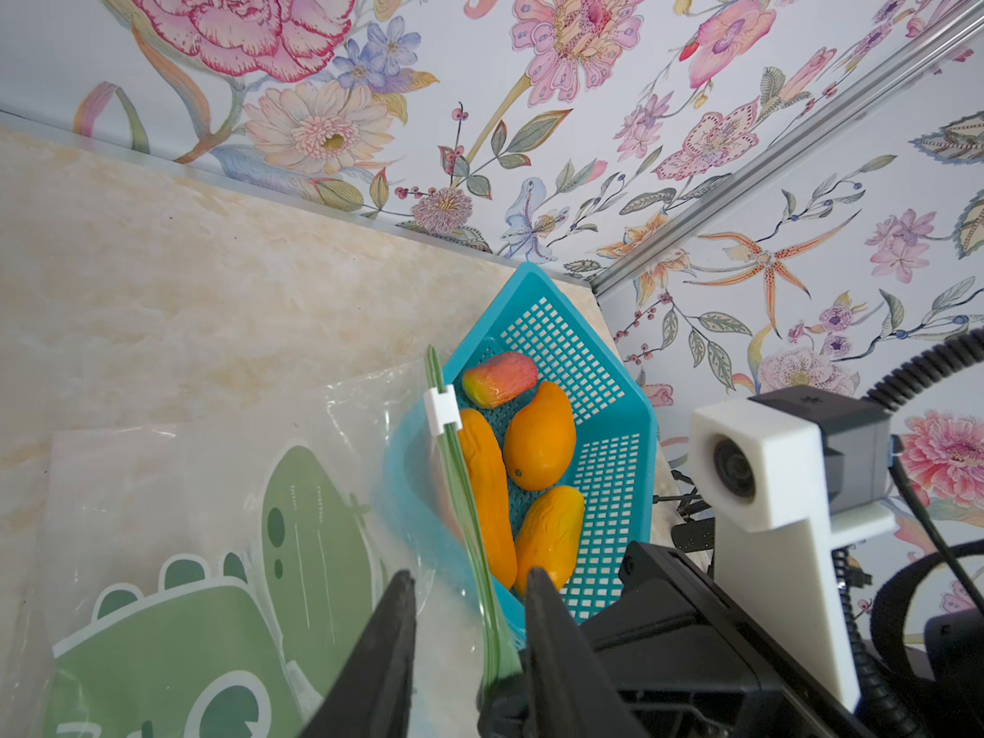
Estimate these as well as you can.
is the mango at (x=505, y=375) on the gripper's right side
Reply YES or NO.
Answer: YES
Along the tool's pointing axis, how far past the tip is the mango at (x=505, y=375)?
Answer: In the gripper's forward direction, the gap from the tips to the mango at (x=505, y=375) measures 0.356 m.
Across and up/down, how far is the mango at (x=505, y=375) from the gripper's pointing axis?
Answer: The alignment correction needed for the mango at (x=505, y=375) in the end effector's frame is 0.037 m to the right and 0.142 m down.
